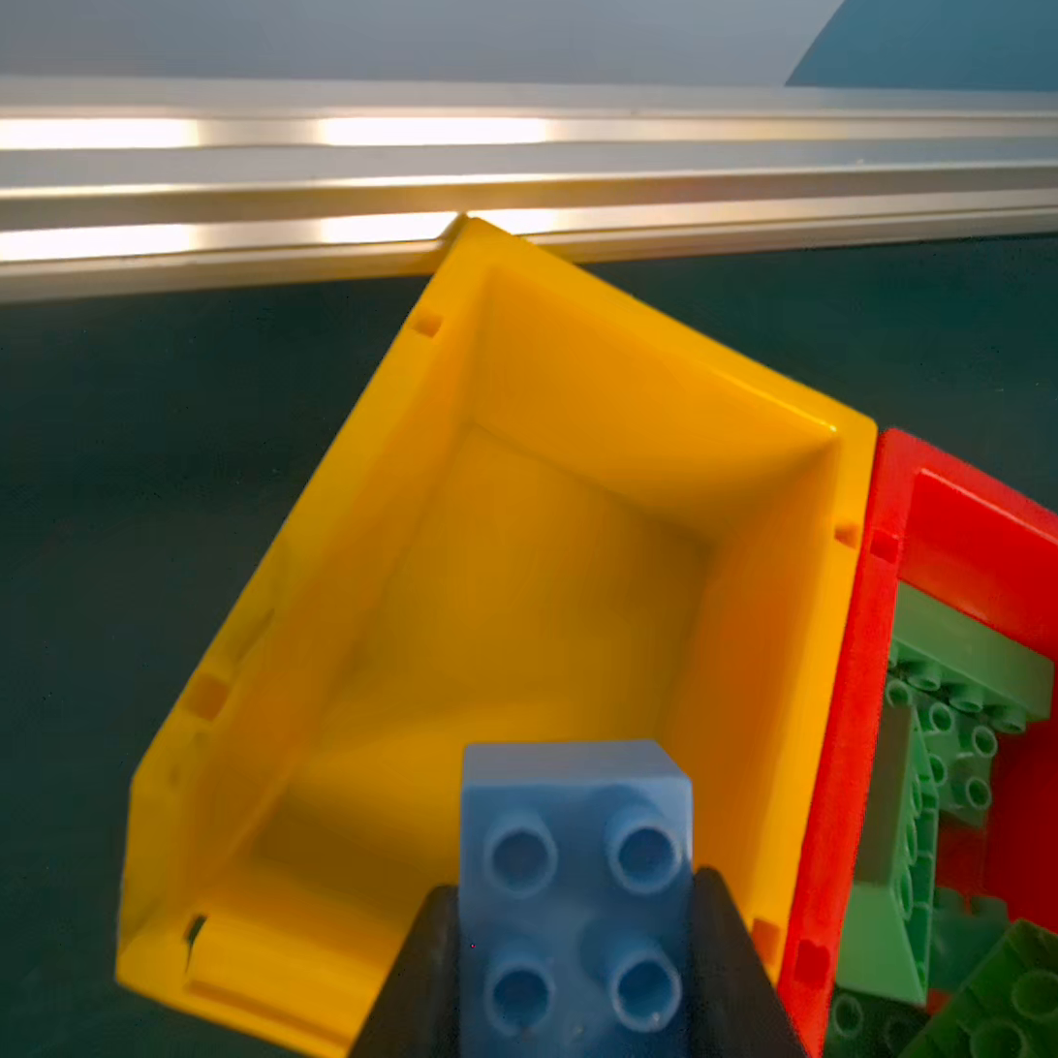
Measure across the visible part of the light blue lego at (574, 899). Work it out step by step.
Real span ≈ 2.8 cm
Endpoints: (459, 899), (689, 899)
Apparent span = 689 - 459 = 230 px
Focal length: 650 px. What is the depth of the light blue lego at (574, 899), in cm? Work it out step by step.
Depth = focal length × real span / apparent span = 650 × 2.8 / 230 = 7.9 cm
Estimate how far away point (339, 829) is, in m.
0.18
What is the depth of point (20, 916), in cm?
16.5
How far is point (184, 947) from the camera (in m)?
0.13
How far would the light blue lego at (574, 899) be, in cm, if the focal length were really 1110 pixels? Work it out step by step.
Depth = focal length × real span / apparent span = 1110 × 2.8 / 230 = 13.5 cm
